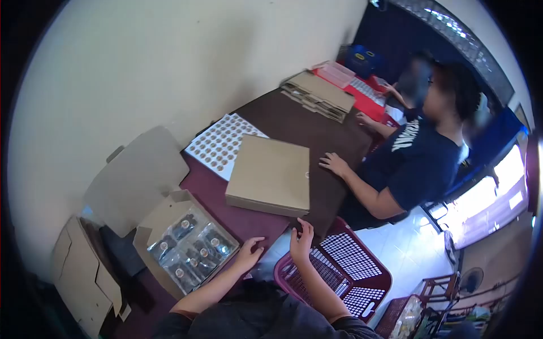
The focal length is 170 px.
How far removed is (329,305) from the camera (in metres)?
0.345

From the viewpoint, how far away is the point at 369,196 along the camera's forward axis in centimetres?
54.1

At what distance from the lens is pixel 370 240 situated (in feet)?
5.174

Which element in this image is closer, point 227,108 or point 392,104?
point 227,108

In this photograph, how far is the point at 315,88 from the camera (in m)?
1.112

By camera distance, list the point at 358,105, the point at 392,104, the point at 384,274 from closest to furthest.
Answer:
the point at 384,274 → the point at 358,105 → the point at 392,104

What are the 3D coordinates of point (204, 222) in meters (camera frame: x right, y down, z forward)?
(-0.286, 0.207, 0.648)

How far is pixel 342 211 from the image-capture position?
0.755 m

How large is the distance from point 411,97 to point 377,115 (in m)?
0.620

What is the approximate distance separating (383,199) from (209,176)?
713 millimetres

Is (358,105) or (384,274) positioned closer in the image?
(384,274)

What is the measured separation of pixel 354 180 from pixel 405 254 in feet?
5.726

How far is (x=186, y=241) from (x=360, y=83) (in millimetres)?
2160

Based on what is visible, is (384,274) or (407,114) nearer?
(384,274)

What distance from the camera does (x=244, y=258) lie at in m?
0.451

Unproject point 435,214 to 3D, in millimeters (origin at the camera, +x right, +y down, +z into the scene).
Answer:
(2377, 627, 1649)

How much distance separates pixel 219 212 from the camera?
27.28 inches

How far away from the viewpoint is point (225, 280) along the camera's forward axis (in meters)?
0.385

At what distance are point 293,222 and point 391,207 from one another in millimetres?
410

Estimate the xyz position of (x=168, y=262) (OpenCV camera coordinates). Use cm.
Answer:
(-40.1, 34.4, 49.9)

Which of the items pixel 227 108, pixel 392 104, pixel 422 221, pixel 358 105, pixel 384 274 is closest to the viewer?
pixel 384 274

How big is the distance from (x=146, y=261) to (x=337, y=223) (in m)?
0.863

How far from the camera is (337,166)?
75.7 centimetres
